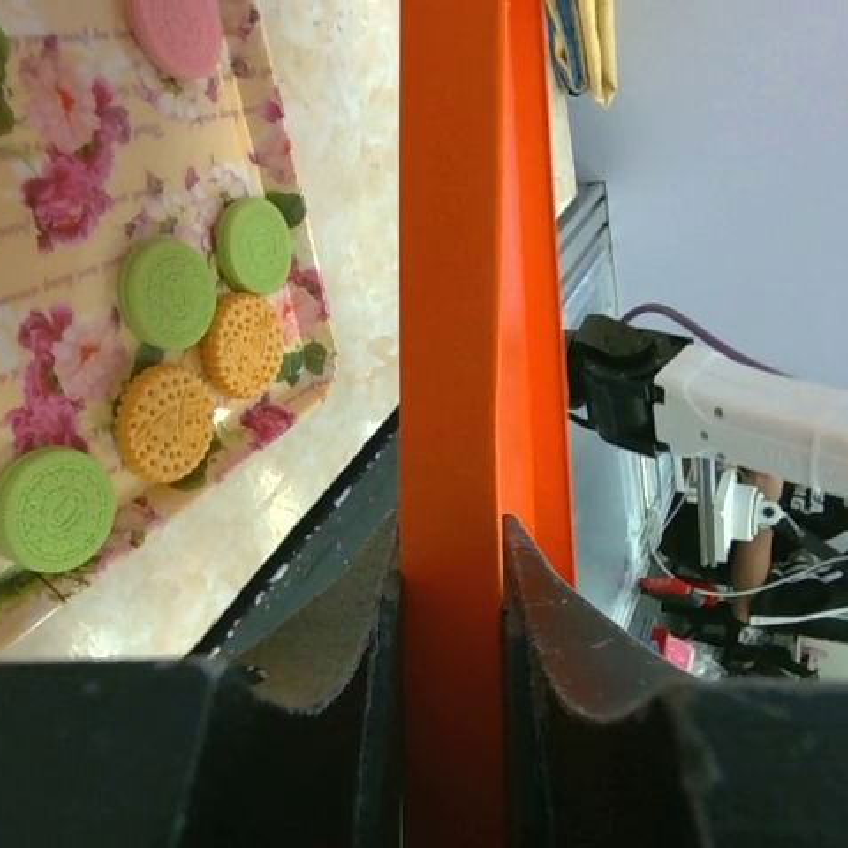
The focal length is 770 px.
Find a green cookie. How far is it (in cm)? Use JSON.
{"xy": [52, 504], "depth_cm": 26.7}
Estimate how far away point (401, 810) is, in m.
0.100
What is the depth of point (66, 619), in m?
0.291
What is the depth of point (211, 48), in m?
0.319
